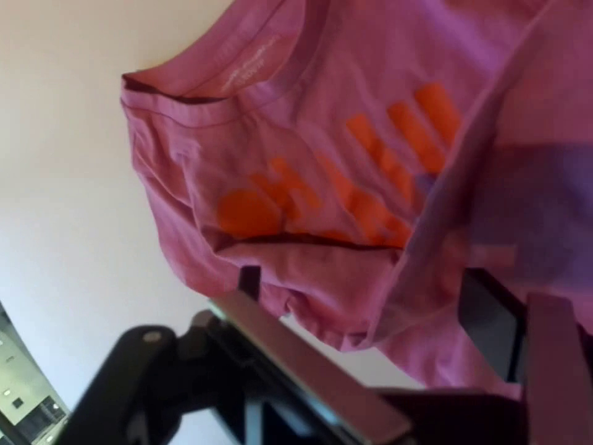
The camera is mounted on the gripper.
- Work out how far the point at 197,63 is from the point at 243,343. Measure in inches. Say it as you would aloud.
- Seven inches
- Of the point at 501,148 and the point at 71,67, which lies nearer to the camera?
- The point at 501,148
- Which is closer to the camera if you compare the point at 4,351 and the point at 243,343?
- The point at 243,343
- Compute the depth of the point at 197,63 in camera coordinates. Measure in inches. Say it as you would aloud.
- Nine inches
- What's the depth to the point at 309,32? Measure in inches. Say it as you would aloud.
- Eight inches
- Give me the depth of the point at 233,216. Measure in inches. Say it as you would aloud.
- Ten inches
